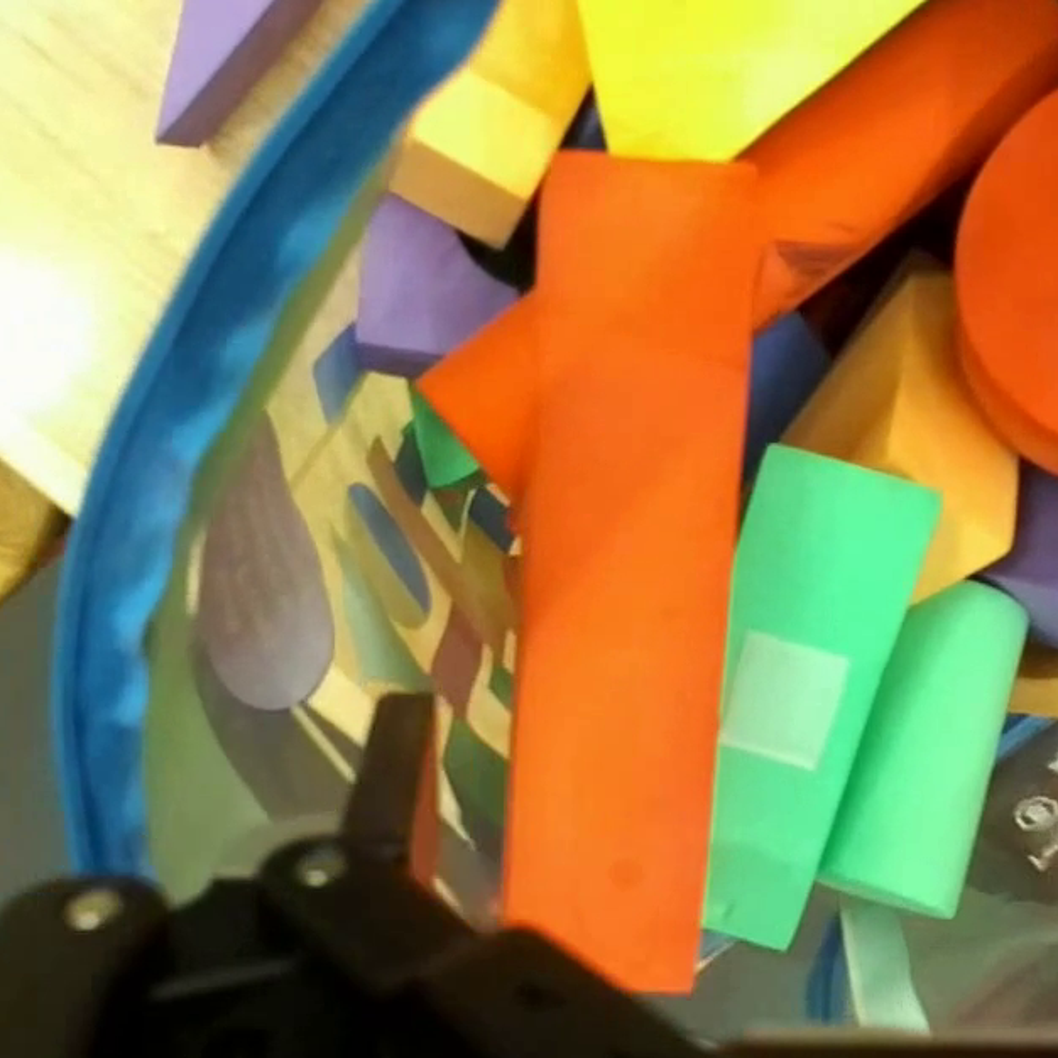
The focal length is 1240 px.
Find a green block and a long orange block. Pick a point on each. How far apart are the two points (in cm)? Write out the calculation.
Green block: pixel (840, 521), depth ≈ 24.9 cm
Long orange block: pixel (899, 124), depth ≈ 25.6 cm
Gap across the image ≈ 8.4 cm
Depth gap = 25.6 − 24.9 = 0.7 cm
Total distance = √(gap across the image² + depth gap²) = √(8.4² + 0.7²) = 8.4 cm
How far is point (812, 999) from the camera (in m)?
0.29
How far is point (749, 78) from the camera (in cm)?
23.6
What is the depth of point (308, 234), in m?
0.13
